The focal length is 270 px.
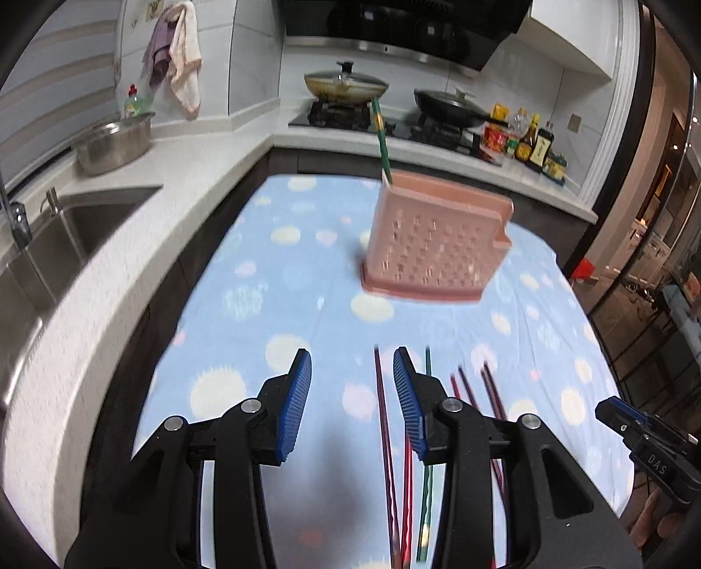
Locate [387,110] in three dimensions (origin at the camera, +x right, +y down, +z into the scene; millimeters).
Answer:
(173, -829, 1088)

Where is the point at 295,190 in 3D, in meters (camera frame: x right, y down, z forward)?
(-0.115, -0.193, 0.521)

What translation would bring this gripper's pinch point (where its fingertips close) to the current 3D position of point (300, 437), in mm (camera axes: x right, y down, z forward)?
(-45, 103, 81)

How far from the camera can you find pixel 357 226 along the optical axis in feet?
1.492

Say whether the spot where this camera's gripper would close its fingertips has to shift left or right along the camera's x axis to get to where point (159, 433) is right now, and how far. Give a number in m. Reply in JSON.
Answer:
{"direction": "left", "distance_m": 0.059}

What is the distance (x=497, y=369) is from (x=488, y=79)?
1.381 meters

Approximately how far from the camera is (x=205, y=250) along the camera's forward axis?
42.1 centimetres

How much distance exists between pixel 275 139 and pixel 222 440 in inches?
31.13

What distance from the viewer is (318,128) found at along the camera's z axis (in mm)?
743

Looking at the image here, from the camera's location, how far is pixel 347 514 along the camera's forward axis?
164 mm

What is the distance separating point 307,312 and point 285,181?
0.359m

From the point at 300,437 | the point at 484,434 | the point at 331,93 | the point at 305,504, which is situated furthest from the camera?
the point at 331,93

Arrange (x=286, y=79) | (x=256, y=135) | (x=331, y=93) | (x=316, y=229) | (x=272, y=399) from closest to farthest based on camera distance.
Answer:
(x=272, y=399) → (x=316, y=229) → (x=256, y=135) → (x=331, y=93) → (x=286, y=79)

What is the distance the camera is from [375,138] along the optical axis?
0.744 m

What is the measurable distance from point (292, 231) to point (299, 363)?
0.335 meters

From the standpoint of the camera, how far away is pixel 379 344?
297 mm

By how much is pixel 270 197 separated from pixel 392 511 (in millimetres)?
528

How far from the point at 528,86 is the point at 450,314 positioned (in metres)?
1.451

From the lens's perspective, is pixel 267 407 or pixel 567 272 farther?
pixel 567 272

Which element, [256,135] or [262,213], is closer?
[262,213]

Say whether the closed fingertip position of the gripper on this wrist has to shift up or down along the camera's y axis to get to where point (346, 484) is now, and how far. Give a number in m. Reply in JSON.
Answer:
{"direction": "down", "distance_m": 0.137}

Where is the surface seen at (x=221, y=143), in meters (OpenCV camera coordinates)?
(-0.335, -0.363, 0.570)

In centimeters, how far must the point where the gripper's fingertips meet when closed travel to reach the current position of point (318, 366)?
14.9

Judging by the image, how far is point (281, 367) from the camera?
0.259 meters

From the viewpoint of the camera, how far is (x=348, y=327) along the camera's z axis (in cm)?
30.7

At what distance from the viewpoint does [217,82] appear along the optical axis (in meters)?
0.540

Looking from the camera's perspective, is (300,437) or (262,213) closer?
(300,437)
